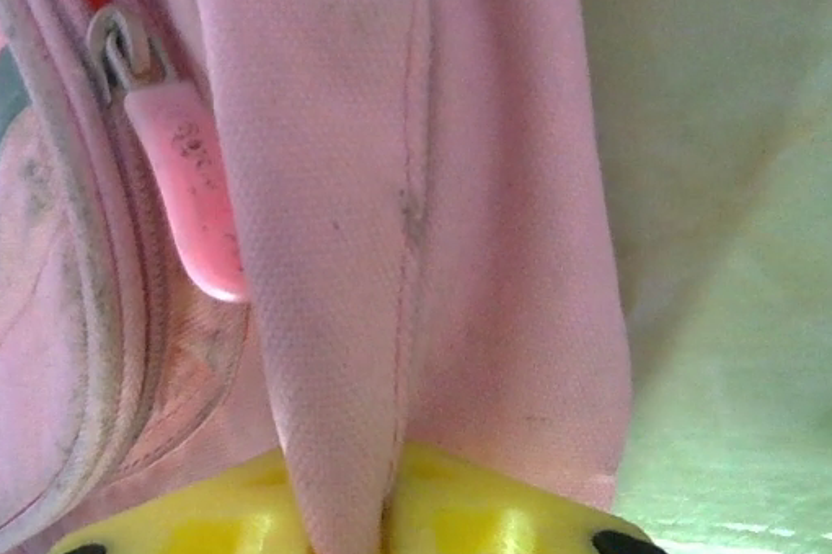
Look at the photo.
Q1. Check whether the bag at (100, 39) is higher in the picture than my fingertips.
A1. yes

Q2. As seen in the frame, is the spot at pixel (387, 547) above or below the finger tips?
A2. below

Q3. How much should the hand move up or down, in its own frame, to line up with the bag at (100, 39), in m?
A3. up by 0.06 metres

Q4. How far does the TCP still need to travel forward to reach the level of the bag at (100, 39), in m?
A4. 0.03 metres

